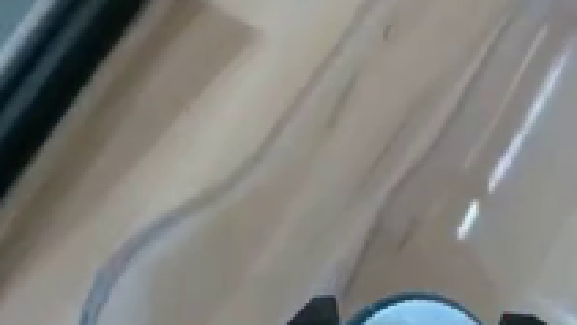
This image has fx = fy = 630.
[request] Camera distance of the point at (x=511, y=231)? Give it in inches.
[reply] 8.1 in.
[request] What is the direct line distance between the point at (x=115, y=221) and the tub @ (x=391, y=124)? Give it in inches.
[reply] 4.3 in.
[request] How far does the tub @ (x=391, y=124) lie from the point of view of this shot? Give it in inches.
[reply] 9.0 in.
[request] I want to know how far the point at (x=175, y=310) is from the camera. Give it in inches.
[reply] 9.0 in.
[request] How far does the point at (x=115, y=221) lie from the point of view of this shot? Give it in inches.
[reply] 9.6 in.
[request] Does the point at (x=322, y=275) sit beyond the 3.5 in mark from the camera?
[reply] Yes.
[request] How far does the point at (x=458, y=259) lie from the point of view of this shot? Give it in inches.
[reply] 8.2 in.
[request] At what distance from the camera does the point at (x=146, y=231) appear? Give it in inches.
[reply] 9.5 in.
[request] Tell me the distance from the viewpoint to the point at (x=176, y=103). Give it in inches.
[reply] 10.0 in.
